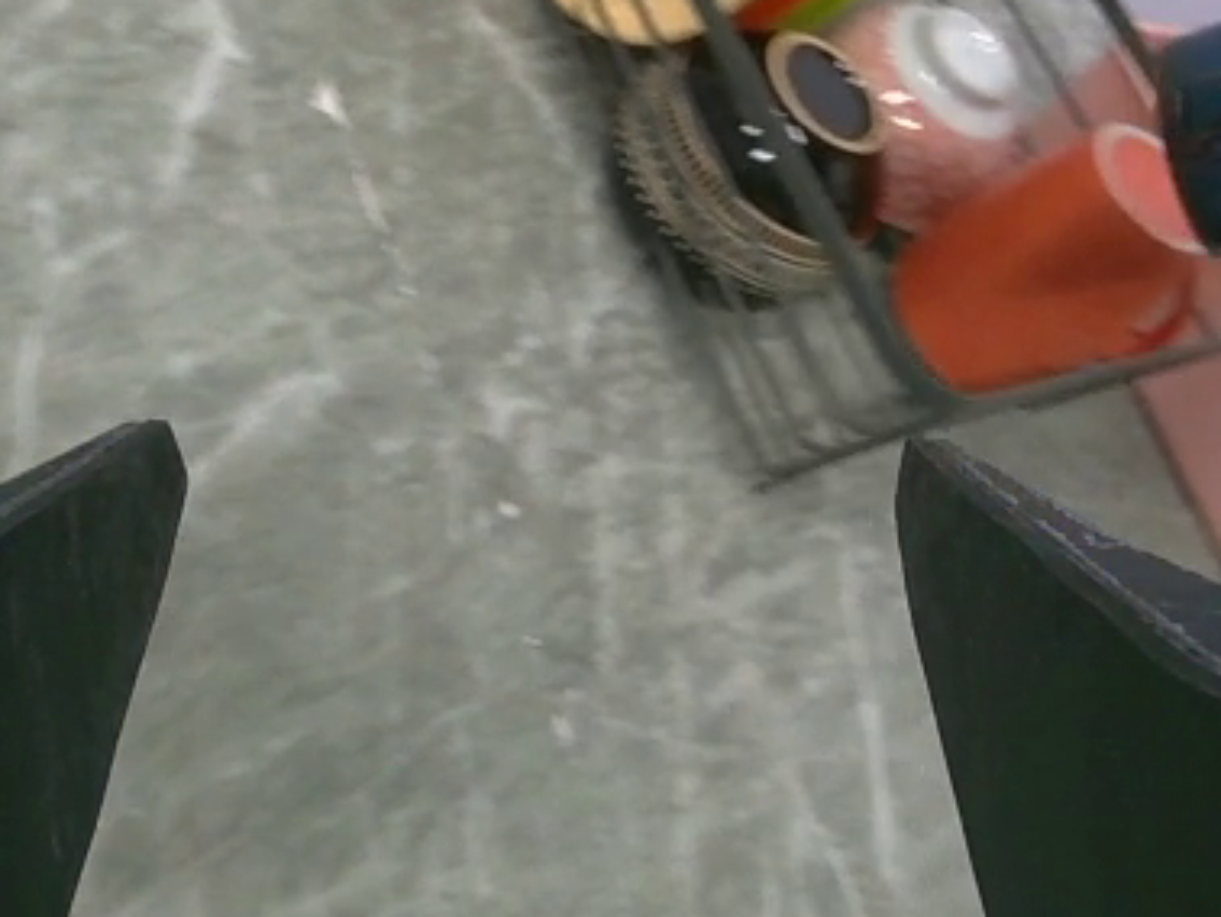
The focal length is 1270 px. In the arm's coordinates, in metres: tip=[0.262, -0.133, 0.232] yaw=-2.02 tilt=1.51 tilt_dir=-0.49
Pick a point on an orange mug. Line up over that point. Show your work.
Orange mug: pixel (1057, 269)
Spot straight below the gripper: (117, 834)
Offset right in the image ≈ 0.274 m
Offset up in the image ≈ 0.212 m
Image right, in the arm's axes = (cos(yaw), sin(yaw)) = (cos(-2.02), sin(-2.02)) = (-0.434, -0.901)
Image up, in the arm's axes = (-sin(yaw), cos(yaw)) = (0.901, -0.434)
Move = offset right × image right + offset up × image up = 0.274 × (-0.434, -0.901) + 0.212 × (0.901, -0.434) = (0.072, -0.339) m
Target = tip + move = (0.262, -0.133) + (0.072, -0.339) = (0.334, -0.472) m
Distance to move = √(0.072² + (-0.339)²) = 0.347 m
Lined up before moving (within 0.02 m)? 0.347 ≥ 0.02, so no
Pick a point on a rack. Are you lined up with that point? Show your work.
Rack: pixel (822, 379)
Spot straight below the gripper: (117, 834)
Offset right in the image ≈ 0.235 m
Offset up in the image ≈ 0.203 m
Image right, in the arm's axes = (cos(yaw), sin(yaw)) = (cos(-2.02), sin(-2.02)) = (-0.434, -0.901)
Image up, in the arm's axes = (-sin(yaw), cos(yaw)) = (0.901, -0.434)
Move = offset right × image right + offset up × image up = 0.235 × (-0.434, -0.901) + 0.203 × (0.901, -0.434) = (0.081, -0.300) m
Target = tip + move = (0.262, -0.133) + (0.081, -0.300) = (0.343, -0.433) m
Distance to move = √(0.081² + (-0.300)²) = 0.311 m
Lined up (within 0.02 m)? 0.311 ≥ 0.02, so no
